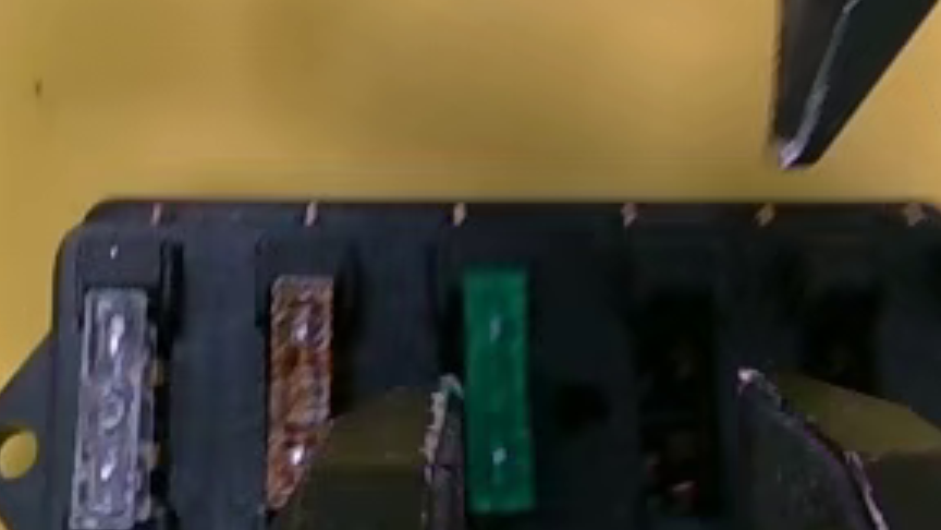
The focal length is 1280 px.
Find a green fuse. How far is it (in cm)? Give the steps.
Pixel: (495, 292)
Edges: (494, 269), (502, 511)
Apparent size = sqrt((502 - 494)^2 + (511 - 269)^2) = 242 px
Real size: about 2.1 cm
Depth = focal length * real size / apparent size = 1280 * 2.1 / 242 = 11.1 cm
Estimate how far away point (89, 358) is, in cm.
10.5
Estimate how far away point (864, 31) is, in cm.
10.6
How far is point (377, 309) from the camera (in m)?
0.12
